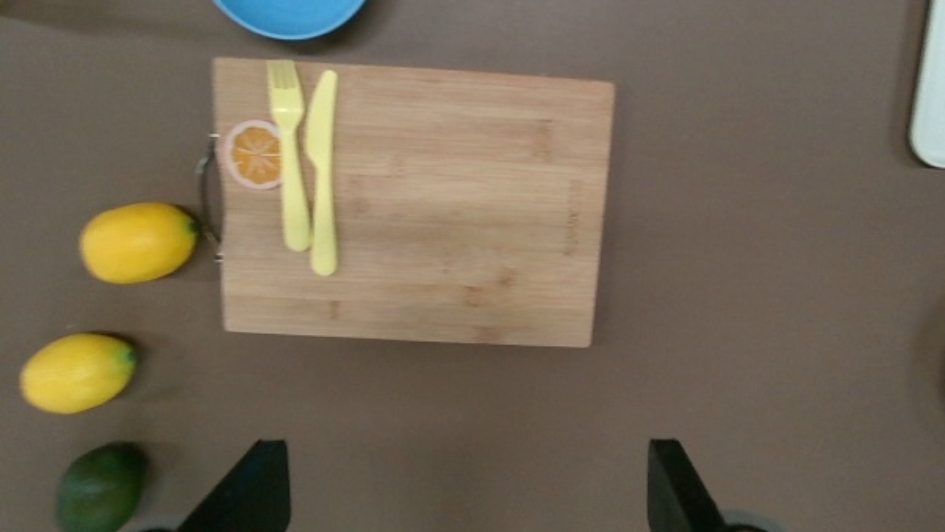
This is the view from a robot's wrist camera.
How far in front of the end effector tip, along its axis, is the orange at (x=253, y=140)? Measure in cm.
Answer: 34.3 centimetres ahead.
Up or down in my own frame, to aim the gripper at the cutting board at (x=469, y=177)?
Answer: Move up.
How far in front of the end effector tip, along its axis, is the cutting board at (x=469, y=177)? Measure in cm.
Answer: 35.9 centimetres ahead.
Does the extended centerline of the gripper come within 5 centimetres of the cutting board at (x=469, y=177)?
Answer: nope
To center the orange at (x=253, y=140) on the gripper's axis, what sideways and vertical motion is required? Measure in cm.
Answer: It's 19.9 centimetres to the left and 9.9 centimetres up in the gripper's frame.
